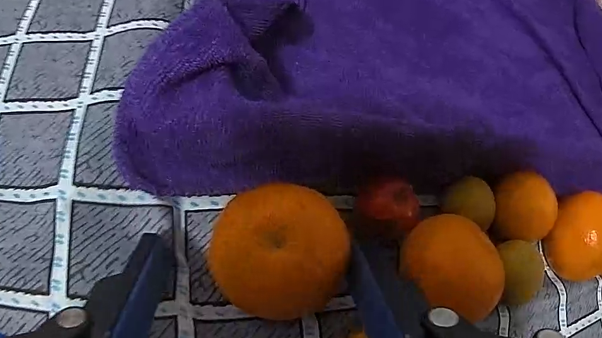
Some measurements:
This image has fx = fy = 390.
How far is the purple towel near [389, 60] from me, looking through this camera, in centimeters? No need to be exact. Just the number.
18
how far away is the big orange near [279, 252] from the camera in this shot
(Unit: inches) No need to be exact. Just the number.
4
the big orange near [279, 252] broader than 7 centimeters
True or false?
false
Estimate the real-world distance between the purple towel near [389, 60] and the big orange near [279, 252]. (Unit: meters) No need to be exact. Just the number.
0.12
